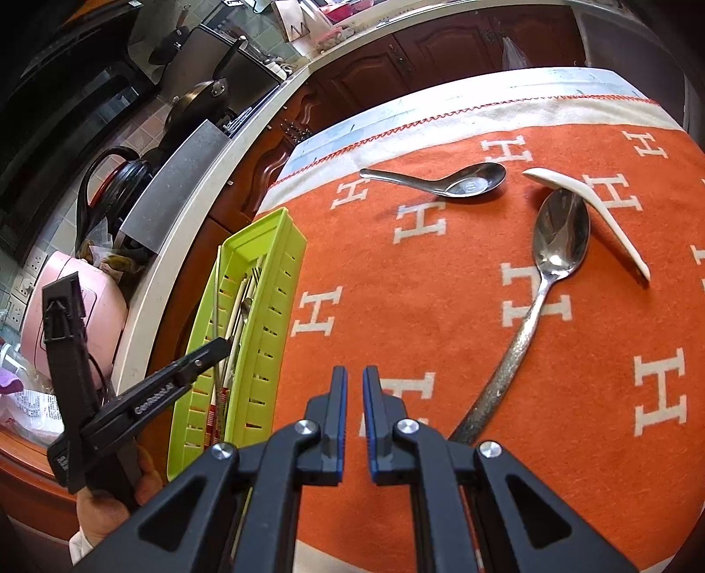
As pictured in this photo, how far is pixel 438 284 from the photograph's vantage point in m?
0.18

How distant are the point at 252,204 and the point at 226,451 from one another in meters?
0.56

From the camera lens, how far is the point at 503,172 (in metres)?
0.17

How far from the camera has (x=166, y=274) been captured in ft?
1.11

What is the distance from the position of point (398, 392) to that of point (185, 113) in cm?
89.3

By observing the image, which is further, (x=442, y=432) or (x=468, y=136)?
(x=468, y=136)

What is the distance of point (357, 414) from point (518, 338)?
0.11 metres

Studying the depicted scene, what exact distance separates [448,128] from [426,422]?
0.987ft

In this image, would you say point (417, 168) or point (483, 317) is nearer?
point (483, 317)

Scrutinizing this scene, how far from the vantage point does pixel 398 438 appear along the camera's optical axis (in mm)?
76

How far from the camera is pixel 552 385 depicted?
0.11 meters

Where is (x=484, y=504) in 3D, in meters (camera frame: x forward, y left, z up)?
(0.050, -0.035, -0.053)

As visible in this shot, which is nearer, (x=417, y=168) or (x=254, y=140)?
(x=417, y=168)

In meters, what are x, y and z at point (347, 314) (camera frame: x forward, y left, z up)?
(0.213, 0.004, -0.008)

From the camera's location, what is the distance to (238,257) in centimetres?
32.9

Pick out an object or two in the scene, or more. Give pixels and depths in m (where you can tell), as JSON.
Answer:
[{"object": "long metal spoon", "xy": [560, 238], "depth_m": 0.128}, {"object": "white ceramic spoon", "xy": [583, 189]}, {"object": "pink appliance", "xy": [107, 317]}, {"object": "short metal soup spoon", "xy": [469, 183], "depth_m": 0.194}, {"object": "orange cloth", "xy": [397, 287], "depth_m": 0.199}]

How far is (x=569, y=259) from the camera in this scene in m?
0.12

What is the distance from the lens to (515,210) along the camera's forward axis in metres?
0.17
